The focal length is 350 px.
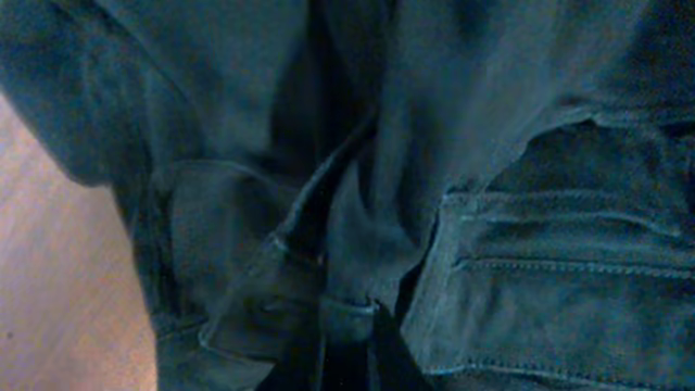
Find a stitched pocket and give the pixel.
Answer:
(565, 270)

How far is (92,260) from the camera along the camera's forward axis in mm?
289

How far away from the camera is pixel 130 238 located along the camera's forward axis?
0.28 m

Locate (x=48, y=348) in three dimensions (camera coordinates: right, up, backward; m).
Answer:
(-0.247, -0.129, -0.292)

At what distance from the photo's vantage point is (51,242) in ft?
0.98

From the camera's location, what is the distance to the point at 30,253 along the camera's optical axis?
302 millimetres

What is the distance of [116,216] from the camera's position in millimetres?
287

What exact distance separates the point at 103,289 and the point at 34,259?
7.6 centimetres

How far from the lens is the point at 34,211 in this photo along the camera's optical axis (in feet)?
1.00

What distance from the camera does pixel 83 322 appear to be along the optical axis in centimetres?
28.7

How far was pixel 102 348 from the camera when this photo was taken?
0.924 ft

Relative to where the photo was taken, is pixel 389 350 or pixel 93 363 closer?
pixel 389 350

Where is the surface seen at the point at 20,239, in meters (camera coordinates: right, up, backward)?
(-0.284, -0.040, -0.305)

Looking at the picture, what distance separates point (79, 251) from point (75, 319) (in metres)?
0.06

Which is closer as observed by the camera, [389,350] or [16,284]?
[389,350]

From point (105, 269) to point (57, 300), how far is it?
5.4cm

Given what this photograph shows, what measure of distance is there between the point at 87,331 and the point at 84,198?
0.361 feet
